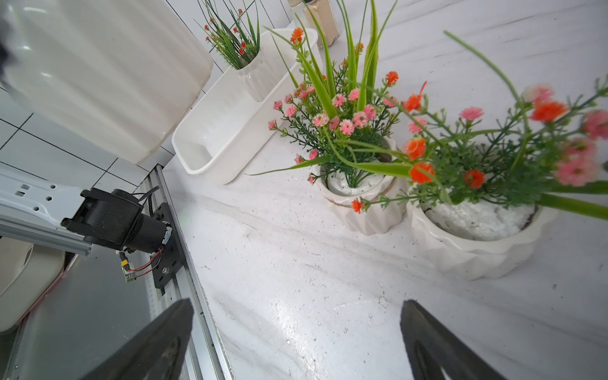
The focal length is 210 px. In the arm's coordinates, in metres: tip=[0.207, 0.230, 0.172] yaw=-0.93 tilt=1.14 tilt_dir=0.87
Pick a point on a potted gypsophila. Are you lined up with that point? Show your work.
Potted gypsophila: pixel (497, 214)
Going straight down, the gripper lands at: (367, 334)
Error right in the image ≈ 0.120 m
Error up in the image ≈ 0.065 m
Image right, in the arm's axes = (cos(yaw), sin(yaw)) = (cos(-0.93), sin(-0.93)) = (0.598, -0.802)
Image up, in the arm's axes = (-sin(yaw), cos(yaw)) = (0.802, 0.598)
Move = error right · image right + error up · image up = 0.120 · (0.598, -0.802) + 0.065 · (0.802, 0.598) = (0.124, -0.057) m
New position = tip + move = (0.207, 0.230) + (0.124, -0.057) = (0.331, 0.173) m
Length of the move = √(0.124² + (-0.057)²) = 0.136 m
Lined up (within 0.02 m)? 0.136 ≥ 0.02, so no
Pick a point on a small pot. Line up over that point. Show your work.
Small pot: pixel (471, 259)
Going straight down, the gripper lands at: (367, 334)
Error right in the image ≈ 0.092 m
Error up in the image ≈ 0.036 m
Image right, in the arm's axes = (cos(yaw), sin(yaw)) = (cos(-0.93), sin(-0.93)) = (0.598, -0.802)
Image up, in the arm's axes = (-sin(yaw), cos(yaw)) = (0.802, 0.598)
Move = error right · image right + error up · image up = 0.092 · (0.598, -0.802) + 0.036 · (0.802, 0.598) = (0.084, -0.052) m
New position = tip + move = (0.207, 0.230) + (0.084, -0.052) = (0.291, 0.178) m
Length of the move = √(0.084² + (-0.052)²) = 0.099 m
Lined up to begin with (within 0.02 m)? 0.099 ≥ 0.02, so no
